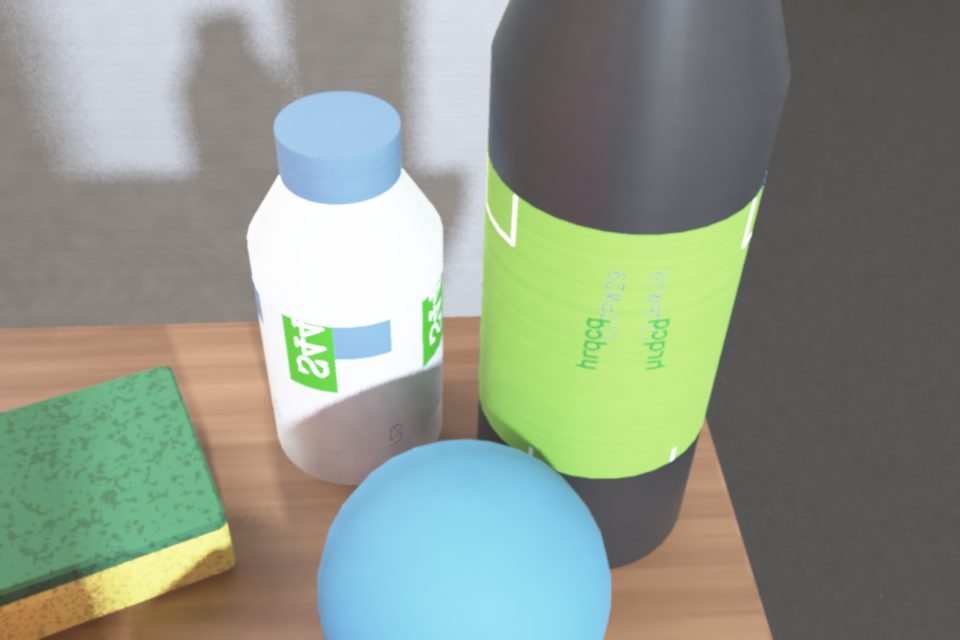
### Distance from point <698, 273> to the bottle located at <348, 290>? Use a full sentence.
Taking depth into account, the bottle located at <348, 290> and point <698, 273> are 85 mm apart.

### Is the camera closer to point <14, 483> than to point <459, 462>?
No

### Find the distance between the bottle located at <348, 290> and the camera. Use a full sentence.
Looking through the camera, the bottle located at <348, 290> is about 251 mm away.

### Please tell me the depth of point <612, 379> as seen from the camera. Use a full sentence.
The depth of point <612, 379> is 231 mm.

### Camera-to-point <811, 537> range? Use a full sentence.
The scene depth at point <811, 537> is 1408 mm.

